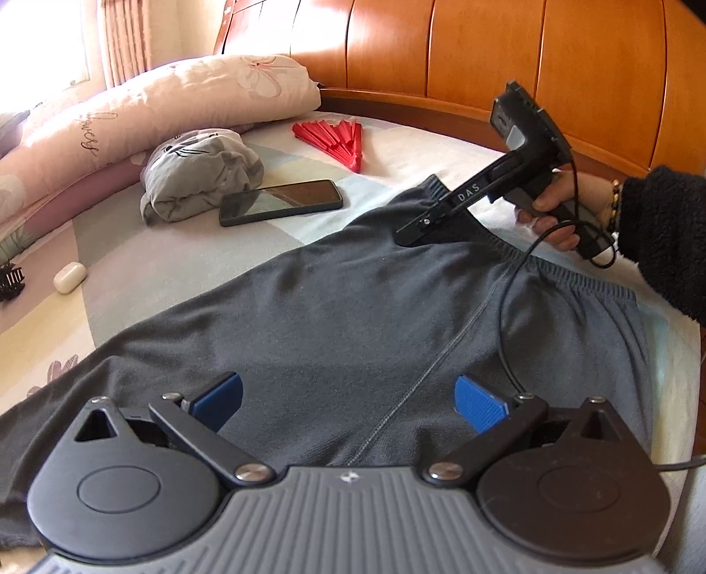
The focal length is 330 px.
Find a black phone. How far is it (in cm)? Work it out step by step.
Position in the image: (283, 201)
Edges: (218, 212), (341, 192)
Size in the image = sqrt((341 - 218)**2 + (212 - 192)**2) = 125 px
Real size ~ 16.3 cm
Depth = focal length * real size / size in the image = 330 * 16.3 / 125 = 43.0 cm
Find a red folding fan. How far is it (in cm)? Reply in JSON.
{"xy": [336, 141], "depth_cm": 55.5}
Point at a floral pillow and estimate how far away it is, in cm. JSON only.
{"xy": [155, 106], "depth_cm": 48.7}
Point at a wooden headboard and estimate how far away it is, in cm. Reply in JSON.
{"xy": [485, 52], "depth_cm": 49.1}
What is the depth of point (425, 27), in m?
0.543
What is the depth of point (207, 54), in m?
1.380
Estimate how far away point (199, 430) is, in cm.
7.6
